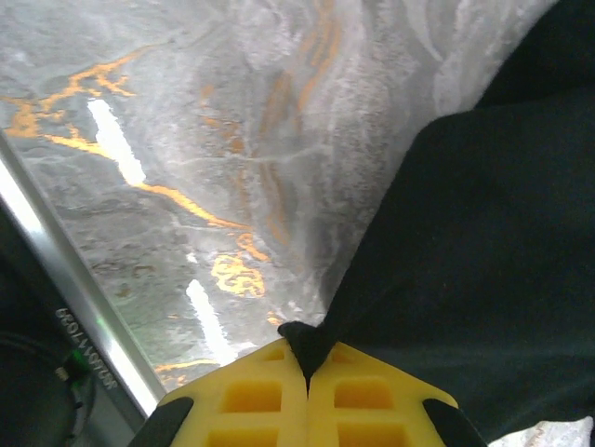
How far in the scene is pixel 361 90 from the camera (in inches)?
5.37

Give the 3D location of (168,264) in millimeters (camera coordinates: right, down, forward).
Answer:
(-54, 17, 149)

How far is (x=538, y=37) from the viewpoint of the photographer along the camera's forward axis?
139 millimetres

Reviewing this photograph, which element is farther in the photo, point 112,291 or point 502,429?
point 502,429

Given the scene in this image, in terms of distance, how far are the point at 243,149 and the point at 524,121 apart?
0.115 m

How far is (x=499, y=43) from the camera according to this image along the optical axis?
13.8cm

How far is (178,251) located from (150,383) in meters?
0.067

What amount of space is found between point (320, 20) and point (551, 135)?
10.5cm

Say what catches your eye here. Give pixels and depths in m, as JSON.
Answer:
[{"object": "black t-shirt", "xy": [483, 241], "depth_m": 0.164}]

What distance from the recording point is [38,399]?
127 millimetres

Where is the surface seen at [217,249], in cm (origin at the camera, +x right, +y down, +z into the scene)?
(-3.5, 1.0, 14.9)

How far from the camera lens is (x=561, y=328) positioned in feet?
0.570

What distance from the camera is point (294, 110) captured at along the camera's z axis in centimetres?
13.6

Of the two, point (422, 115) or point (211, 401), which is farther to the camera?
point (422, 115)

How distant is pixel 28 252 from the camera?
142 mm

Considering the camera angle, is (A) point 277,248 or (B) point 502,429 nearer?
(A) point 277,248

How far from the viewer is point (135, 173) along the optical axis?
0.444 feet

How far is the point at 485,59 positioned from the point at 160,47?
0.394 feet
